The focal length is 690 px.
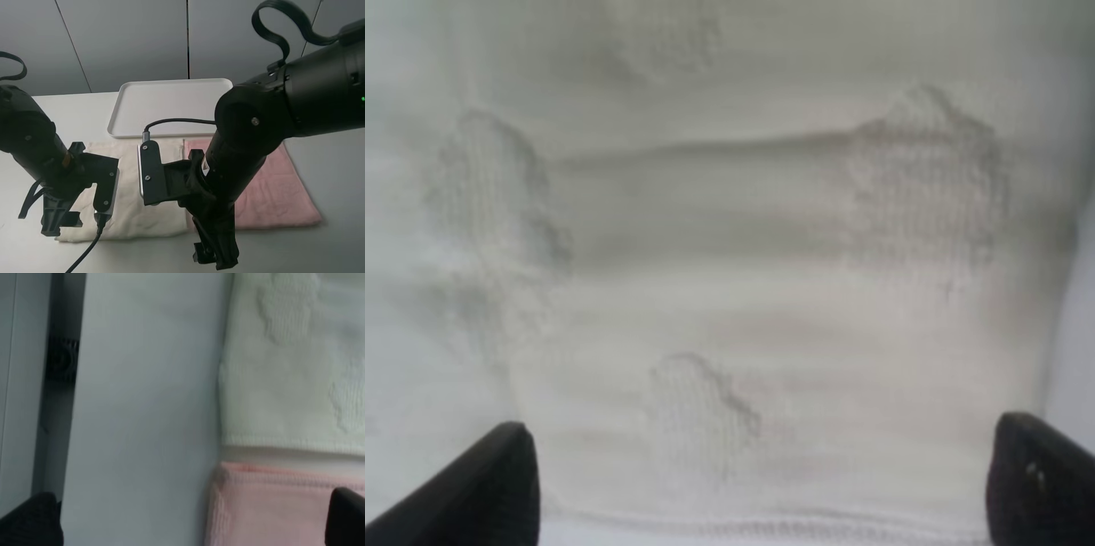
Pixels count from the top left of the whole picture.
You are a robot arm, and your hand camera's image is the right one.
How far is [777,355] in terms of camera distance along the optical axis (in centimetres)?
14.8

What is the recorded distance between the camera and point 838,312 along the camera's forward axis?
0.467ft

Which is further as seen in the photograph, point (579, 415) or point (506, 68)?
point (579, 415)

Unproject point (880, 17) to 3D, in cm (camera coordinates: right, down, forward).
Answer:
(2.6, -4.3, 11.9)

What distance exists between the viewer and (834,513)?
0.166 metres

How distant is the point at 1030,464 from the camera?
10.6 centimetres

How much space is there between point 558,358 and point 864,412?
69 mm

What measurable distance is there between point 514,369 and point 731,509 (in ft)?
0.204

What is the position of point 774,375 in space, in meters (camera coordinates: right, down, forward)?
(0.010, 0.022, 0.150)

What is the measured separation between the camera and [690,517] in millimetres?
172

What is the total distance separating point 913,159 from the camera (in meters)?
0.128

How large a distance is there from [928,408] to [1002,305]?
0.028 meters

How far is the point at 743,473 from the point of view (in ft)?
0.536

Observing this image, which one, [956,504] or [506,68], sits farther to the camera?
[956,504]

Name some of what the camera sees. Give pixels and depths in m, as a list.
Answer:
- cream towel [741, 263]: 0.139 m

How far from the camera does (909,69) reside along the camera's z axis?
0.399 ft

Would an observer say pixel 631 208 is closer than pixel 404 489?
Yes

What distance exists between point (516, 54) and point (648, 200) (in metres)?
0.035
